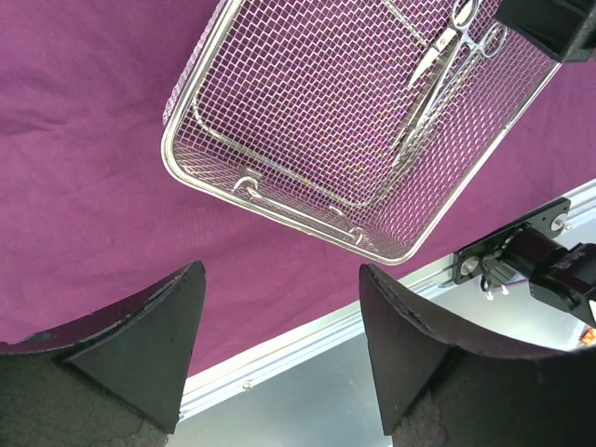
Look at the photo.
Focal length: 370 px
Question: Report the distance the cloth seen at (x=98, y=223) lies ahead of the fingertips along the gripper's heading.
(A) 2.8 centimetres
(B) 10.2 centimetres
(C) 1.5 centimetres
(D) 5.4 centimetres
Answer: (B)

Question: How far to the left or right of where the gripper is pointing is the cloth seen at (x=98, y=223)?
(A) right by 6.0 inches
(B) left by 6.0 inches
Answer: (B)

